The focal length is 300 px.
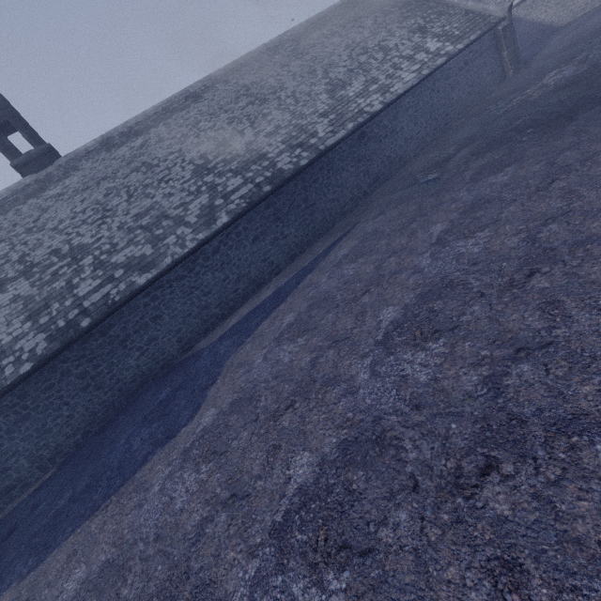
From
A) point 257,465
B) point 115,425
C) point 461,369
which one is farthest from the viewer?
point 115,425

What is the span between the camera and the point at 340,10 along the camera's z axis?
61.2 ft

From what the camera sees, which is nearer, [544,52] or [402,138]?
[402,138]

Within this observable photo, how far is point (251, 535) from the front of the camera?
13.2 ft

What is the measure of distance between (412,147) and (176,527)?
1713cm

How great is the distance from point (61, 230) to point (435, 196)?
1400cm

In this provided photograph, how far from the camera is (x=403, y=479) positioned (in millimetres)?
3518

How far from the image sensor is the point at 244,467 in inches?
200

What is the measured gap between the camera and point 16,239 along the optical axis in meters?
11.9

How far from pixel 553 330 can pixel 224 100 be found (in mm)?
17034

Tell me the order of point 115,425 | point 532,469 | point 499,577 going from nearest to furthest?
point 499,577 < point 532,469 < point 115,425

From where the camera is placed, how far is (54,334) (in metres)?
9.59

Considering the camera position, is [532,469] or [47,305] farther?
[47,305]

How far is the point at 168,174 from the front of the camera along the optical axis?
42.5ft

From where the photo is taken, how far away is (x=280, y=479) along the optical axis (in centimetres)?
448

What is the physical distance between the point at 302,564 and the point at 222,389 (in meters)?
4.75

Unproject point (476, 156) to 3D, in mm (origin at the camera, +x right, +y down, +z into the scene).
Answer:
(6143, -5029, 10484)

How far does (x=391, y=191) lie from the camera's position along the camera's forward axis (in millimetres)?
12984

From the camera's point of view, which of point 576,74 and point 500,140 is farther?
point 576,74

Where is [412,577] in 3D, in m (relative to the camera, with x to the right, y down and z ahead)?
(1.04, 2.58, 2.79)

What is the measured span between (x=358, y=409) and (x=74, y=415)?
10091 mm

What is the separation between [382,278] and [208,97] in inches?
574

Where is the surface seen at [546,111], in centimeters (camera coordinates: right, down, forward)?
(829, -639, 1014)
